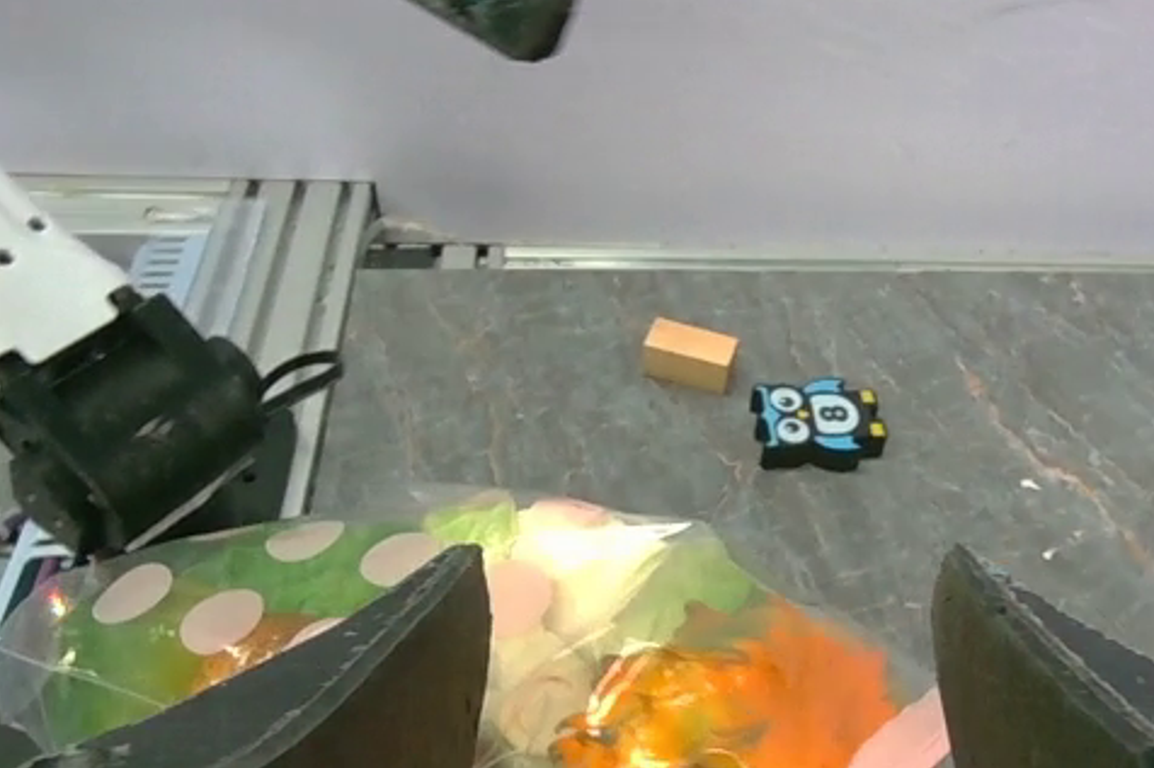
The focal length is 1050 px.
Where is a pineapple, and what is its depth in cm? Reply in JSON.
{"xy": [730, 715], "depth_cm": 25.3}
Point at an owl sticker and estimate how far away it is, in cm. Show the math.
Pixel: (815, 417)
Opposite edges: (757, 425), (883, 425)
Size in the image = 883 - 757 = 126 px
Physical size: about 6.9 cm
Depth = focal length * physical size / size in the image = 1050 * 6.9 / 126 = 57.5 cm
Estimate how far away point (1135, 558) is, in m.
0.550
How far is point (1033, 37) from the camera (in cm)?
66.4
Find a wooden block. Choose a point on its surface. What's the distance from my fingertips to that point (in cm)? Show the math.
Where the fingertips would meet: at (710, 565), depth: about 15.0 cm
Wooden block: at (687, 357), depth: about 58.6 cm
Ahead = object depth - fingertip depth = 58.6 - 15.0 = 43.6 cm
Right of the fingertips: about -1.8 cm
Down from the fingertips: about -6.7 cm
Straight-line distance = sqrt(ahead^2 + right^2 + down^2) = sqrt(43.6^2 + (-1.8)^2 + (-6.7)^2) = 44.1 cm
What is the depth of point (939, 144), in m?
0.718
